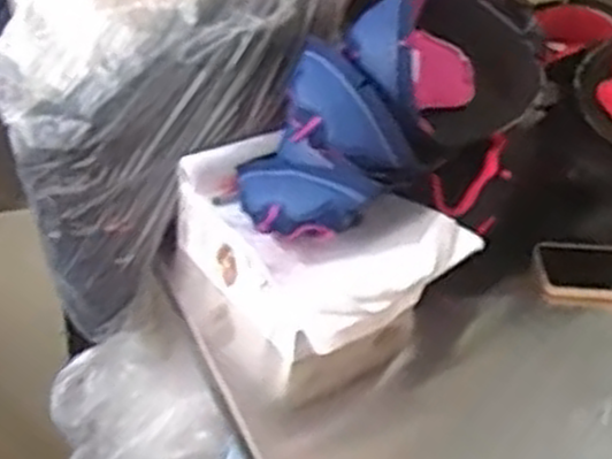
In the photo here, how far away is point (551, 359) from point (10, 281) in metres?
0.74

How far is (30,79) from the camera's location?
3.177 ft

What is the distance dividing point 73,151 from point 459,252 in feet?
1.37

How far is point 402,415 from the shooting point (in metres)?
1.16

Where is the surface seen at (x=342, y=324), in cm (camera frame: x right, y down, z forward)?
(3.2, 8.8, 85.6)

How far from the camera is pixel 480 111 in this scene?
1011 mm

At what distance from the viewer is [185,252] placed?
3.441 feet

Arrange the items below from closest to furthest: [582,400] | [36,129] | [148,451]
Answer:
[36,129] < [582,400] < [148,451]

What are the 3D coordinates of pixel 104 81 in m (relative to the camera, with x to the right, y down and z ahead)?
(-0.216, -0.160, 0.950)

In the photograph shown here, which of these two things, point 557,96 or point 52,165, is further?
point 557,96

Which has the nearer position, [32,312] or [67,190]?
[67,190]

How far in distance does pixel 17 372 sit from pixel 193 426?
342 millimetres

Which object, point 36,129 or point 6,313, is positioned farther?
point 6,313

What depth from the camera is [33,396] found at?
1401 mm

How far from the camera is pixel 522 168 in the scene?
3.626 feet

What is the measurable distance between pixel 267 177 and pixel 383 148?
0.12 meters

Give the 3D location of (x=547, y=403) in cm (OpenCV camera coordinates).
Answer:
(27.2, 19.8, 109.9)

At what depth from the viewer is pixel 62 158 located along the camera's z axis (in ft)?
3.19

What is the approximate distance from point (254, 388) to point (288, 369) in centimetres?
5.7

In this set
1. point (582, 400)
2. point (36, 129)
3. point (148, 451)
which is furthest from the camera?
point (148, 451)

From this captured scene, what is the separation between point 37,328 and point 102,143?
49.2cm

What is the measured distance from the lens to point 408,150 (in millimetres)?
919

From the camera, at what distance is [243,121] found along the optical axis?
101.3 cm
